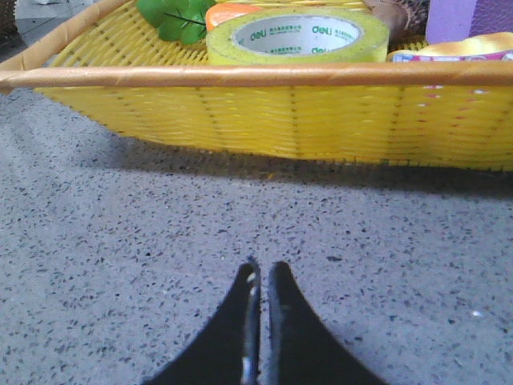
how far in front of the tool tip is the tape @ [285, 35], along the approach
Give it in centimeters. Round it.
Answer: about 21 cm
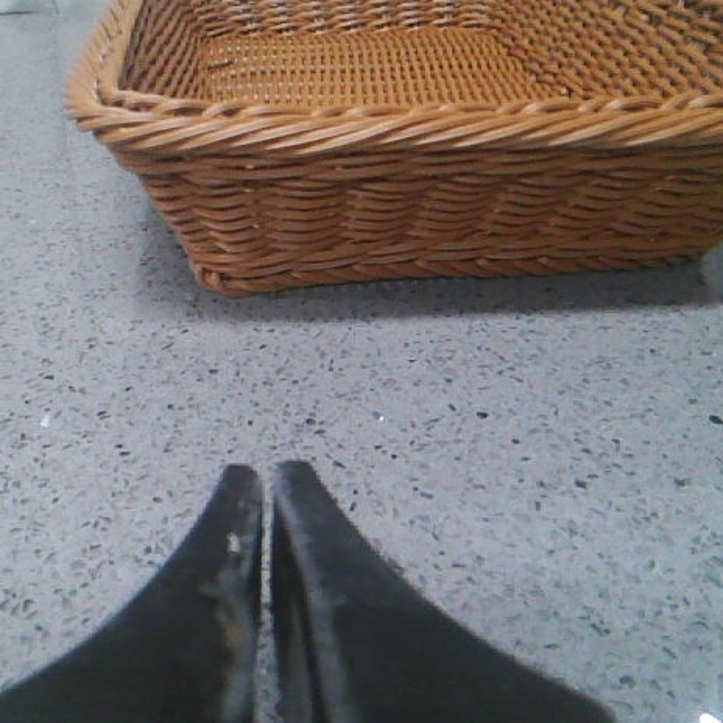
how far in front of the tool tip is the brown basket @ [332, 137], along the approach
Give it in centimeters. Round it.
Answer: about 9 cm
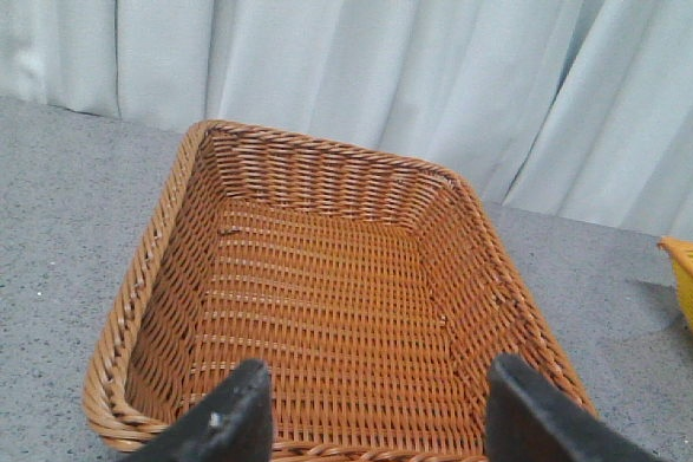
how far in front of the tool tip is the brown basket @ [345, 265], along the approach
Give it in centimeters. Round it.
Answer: about 32 cm
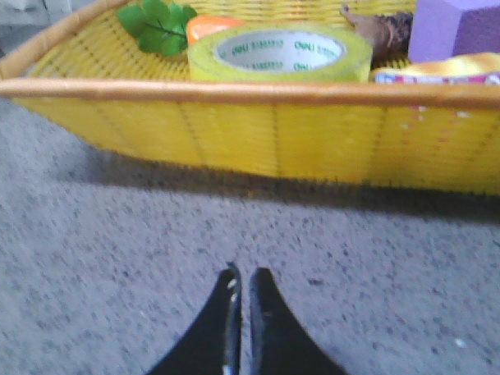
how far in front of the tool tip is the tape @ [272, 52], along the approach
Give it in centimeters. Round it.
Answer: about 21 cm
